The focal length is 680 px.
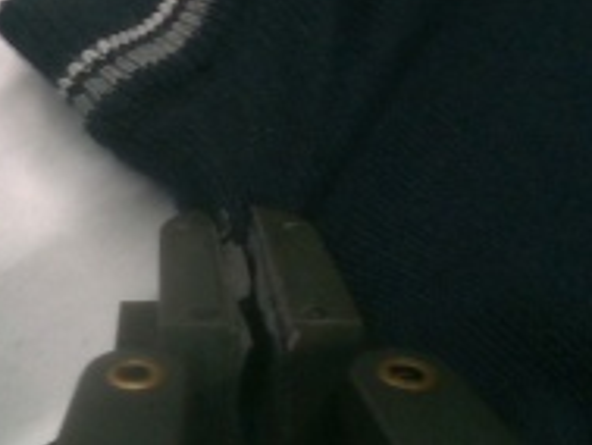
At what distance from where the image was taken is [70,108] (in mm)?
103

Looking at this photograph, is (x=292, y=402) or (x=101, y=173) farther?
(x=101, y=173)

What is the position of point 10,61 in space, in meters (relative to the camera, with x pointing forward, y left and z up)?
(0.120, 0.053, 0.030)

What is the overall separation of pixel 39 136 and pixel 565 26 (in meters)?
0.117

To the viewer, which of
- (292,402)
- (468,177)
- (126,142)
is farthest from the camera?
(468,177)

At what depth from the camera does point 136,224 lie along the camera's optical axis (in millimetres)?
102

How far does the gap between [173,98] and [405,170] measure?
0.042m

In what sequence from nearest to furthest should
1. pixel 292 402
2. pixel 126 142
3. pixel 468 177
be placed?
1. pixel 292 402
2. pixel 126 142
3. pixel 468 177

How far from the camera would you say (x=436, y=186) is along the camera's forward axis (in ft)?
0.407

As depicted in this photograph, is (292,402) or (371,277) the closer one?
(292,402)

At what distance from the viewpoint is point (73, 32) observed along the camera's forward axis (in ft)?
0.345

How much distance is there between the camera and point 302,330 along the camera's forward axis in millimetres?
76

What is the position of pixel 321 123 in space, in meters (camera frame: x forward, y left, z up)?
(0.115, -0.004, 0.016)

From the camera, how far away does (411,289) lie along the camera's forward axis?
0.114 meters

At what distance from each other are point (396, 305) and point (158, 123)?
0.155 ft

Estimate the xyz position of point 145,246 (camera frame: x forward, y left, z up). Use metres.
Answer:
(0.101, 0.023, -0.004)

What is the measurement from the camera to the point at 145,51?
0.109 meters

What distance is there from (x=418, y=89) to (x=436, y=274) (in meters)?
0.039

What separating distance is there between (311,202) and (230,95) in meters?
0.022

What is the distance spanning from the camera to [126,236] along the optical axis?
0.339 feet

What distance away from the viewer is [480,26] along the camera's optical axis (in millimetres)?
151

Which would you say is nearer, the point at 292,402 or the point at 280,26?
the point at 292,402
